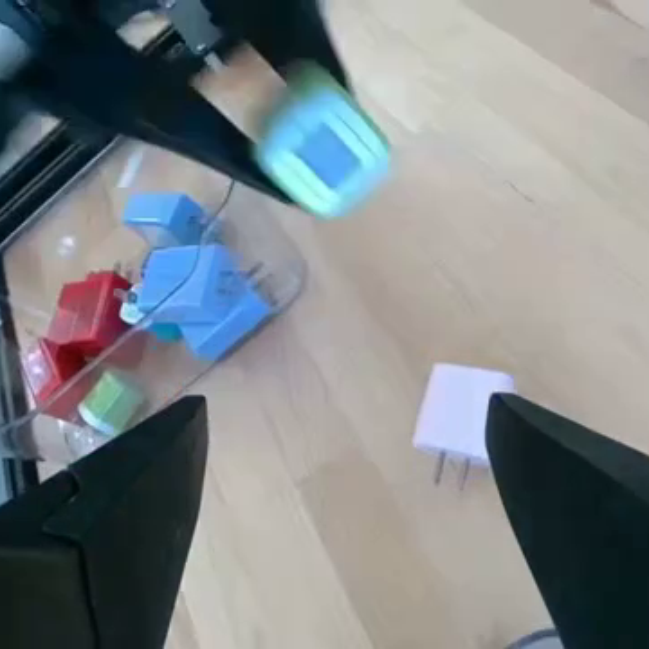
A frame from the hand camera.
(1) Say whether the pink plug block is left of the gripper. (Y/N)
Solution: N.
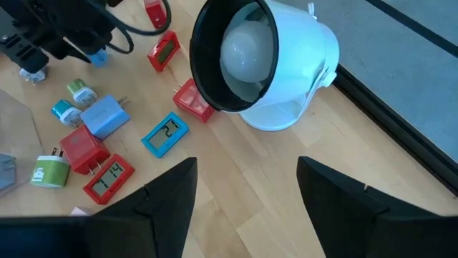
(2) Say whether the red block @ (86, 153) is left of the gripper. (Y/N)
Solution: Y.
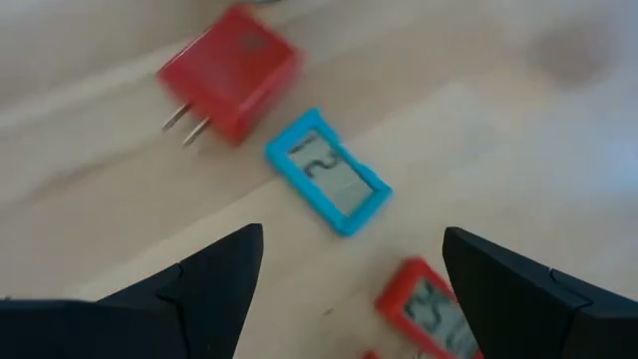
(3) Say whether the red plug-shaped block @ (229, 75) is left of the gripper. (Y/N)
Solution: Y.
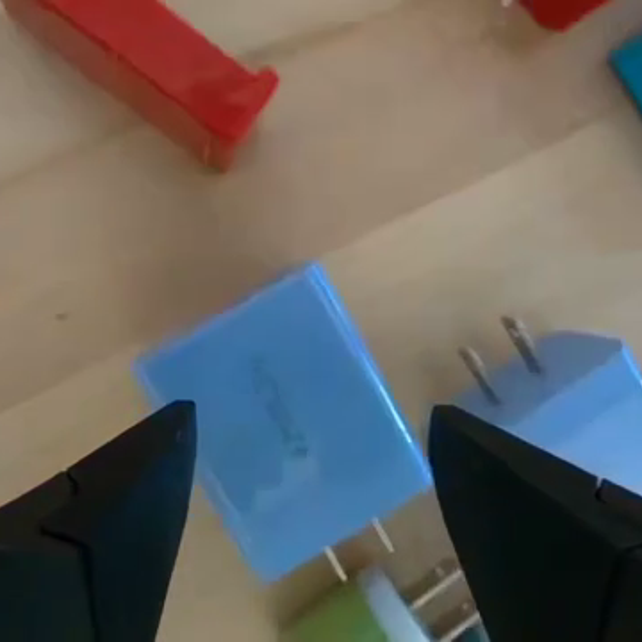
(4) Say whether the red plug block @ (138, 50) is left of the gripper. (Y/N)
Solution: Y.
